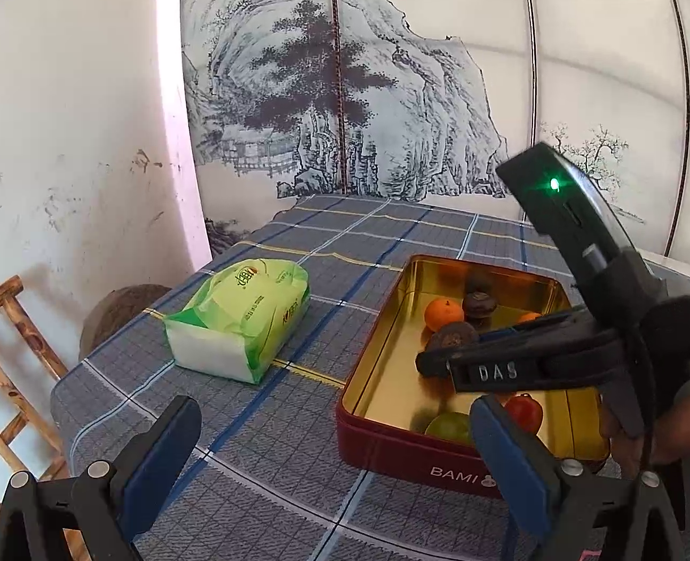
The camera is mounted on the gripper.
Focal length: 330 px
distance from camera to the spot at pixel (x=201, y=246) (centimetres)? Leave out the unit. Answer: 108.7
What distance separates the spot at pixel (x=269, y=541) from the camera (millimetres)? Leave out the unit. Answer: 141
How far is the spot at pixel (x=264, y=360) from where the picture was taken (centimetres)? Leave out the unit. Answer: 26.0
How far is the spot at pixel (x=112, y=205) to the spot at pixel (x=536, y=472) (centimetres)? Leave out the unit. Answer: 102.4
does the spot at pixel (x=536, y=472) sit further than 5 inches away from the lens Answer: nope
